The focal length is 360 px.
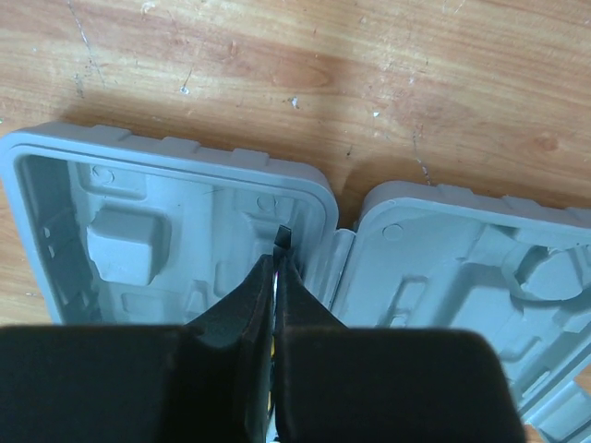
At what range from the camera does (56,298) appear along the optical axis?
161 millimetres

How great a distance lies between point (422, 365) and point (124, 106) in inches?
5.43

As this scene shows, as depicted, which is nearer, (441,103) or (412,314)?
(441,103)

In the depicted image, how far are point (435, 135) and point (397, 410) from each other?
121 millimetres

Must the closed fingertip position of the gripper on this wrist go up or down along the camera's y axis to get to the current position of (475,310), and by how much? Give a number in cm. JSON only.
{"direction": "down", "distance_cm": 2.1}

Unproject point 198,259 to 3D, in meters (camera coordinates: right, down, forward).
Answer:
(-0.043, 0.019, 0.165)

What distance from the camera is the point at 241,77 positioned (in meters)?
0.125

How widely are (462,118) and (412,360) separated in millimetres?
119

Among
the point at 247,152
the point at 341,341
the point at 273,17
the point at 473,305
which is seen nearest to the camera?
the point at 341,341

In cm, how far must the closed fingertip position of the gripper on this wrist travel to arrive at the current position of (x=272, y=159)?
4.4

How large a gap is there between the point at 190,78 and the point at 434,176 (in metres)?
0.099

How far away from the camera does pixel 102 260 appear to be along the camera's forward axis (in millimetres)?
153

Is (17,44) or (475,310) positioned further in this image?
(475,310)

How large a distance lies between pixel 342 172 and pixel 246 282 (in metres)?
0.060

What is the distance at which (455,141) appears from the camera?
0.133 m

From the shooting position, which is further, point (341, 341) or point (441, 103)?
point (441, 103)

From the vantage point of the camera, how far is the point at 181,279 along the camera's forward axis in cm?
17.2

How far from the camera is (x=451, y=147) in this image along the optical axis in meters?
0.134

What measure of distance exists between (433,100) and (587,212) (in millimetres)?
81

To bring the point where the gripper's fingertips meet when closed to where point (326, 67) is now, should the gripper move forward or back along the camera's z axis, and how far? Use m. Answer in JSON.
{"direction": "back", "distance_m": 0.028}

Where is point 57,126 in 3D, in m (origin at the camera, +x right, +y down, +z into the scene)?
(-0.086, -0.034, 0.130)

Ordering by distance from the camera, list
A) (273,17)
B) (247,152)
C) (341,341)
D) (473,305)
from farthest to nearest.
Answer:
(473,305) → (247,152) → (273,17) → (341,341)

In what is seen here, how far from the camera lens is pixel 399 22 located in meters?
0.112

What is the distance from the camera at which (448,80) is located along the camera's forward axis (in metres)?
0.121

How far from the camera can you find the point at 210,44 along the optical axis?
119 mm

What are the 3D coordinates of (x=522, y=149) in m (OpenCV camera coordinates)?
(0.086, -0.026, 0.133)

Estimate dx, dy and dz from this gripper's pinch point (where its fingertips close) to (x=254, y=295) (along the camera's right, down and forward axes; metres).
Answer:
(-0.004, 0.002, -0.049)
